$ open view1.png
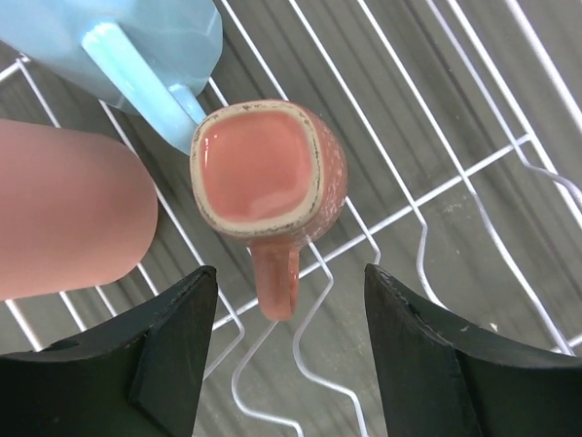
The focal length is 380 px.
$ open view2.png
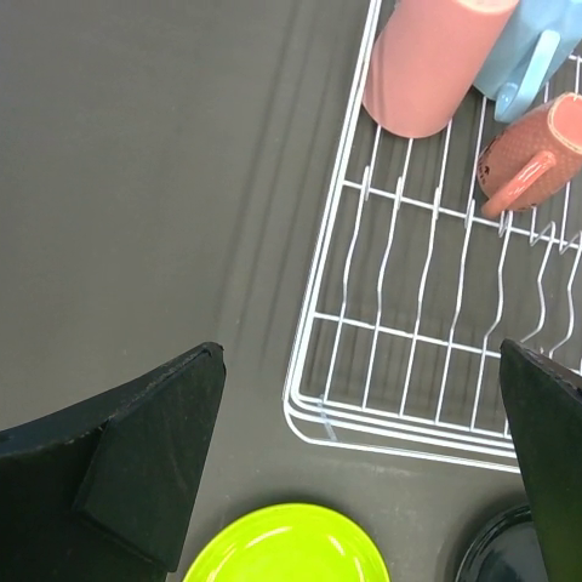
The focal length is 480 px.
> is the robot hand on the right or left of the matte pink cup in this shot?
left
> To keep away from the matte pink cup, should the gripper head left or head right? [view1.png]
right
